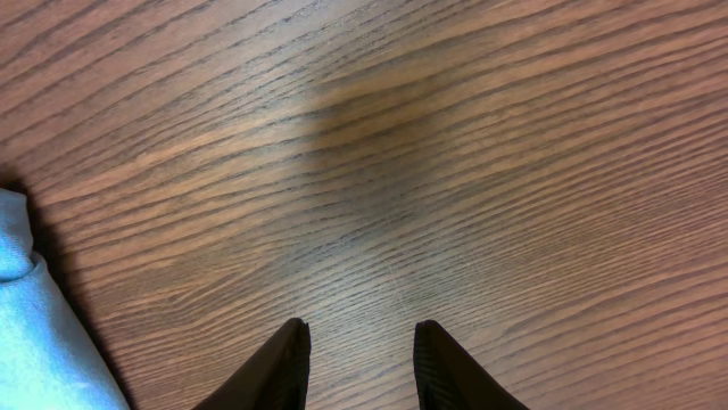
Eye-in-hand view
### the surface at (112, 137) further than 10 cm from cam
Yep

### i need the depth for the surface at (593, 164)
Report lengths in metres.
0.18 m

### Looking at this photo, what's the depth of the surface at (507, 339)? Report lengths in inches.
9 in

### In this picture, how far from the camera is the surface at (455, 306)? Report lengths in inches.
8 in

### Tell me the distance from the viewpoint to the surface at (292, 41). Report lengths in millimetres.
157 mm

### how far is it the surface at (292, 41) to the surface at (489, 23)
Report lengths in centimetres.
8 cm

